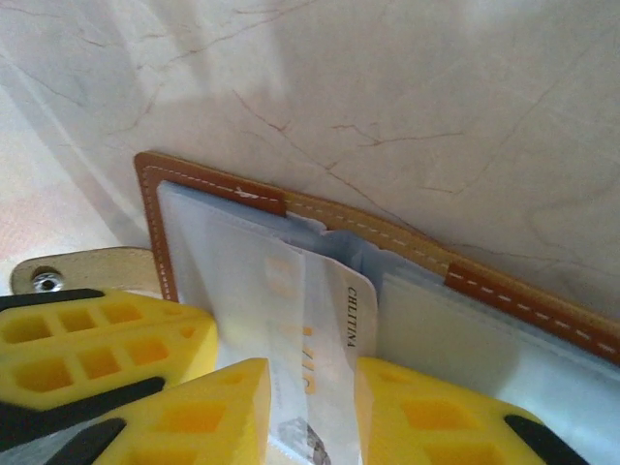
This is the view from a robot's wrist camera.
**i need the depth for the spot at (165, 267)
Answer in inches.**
5.4 inches

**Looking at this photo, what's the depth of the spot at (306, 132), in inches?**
3.4 inches

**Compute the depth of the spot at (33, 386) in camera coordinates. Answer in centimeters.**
8.5 centimeters

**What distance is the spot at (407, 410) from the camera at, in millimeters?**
69 millimeters

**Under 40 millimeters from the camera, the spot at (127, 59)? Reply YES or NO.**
NO

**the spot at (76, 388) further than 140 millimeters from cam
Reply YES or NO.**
NO

